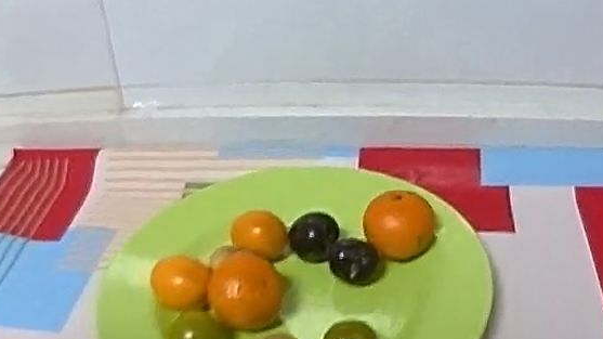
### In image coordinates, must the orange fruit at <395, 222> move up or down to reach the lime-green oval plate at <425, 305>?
Down.

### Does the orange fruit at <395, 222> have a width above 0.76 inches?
Yep.

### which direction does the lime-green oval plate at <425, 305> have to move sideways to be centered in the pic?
Left.

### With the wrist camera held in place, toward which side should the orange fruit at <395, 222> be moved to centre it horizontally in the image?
Left.

